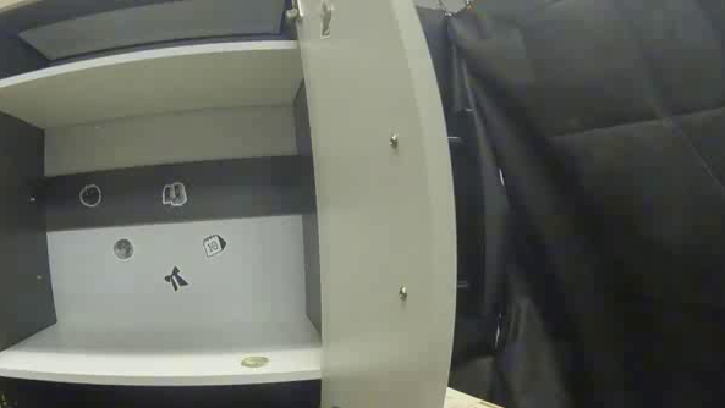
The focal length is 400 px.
Would you say the spot at 115,359 is behind the spot at 256,119, depth-wise, from the camera's view?
No

Now find how far the spot at 124,167 is from the open shoe cabinet at 159,360. [cm]
39.8

I'd like the distance from the camera to the open shoe cabinet at 159,360. [cm]
40.1

Depth comparison between the spot at 209,73 and the spot at 163,285: which is farther?
spot at 163,285

